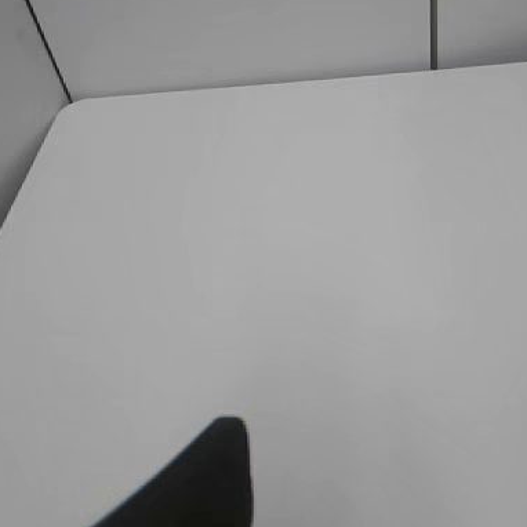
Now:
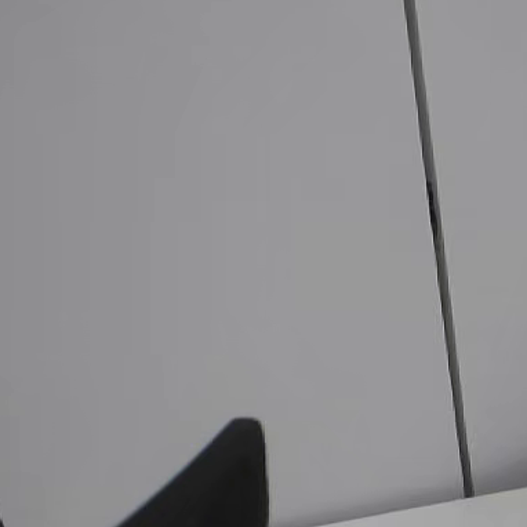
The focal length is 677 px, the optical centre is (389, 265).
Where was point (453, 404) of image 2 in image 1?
out of view
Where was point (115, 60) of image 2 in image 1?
out of view
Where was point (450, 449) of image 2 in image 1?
[424, 28]
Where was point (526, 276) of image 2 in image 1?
out of view
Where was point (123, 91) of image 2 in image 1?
out of view
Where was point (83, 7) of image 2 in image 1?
out of view
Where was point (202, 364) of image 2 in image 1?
out of view
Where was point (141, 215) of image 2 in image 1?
out of view
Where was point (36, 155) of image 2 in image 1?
out of view
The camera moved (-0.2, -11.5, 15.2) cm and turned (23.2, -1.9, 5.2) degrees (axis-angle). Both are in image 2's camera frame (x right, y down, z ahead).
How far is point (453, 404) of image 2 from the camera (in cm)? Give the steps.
Match in image 1: out of view, so can't triangulate
Estimated depth ≈ 59.5 cm
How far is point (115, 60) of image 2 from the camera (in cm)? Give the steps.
Match in image 1: out of view, so can't triangulate
Estimated depth ≈ 46.5 cm
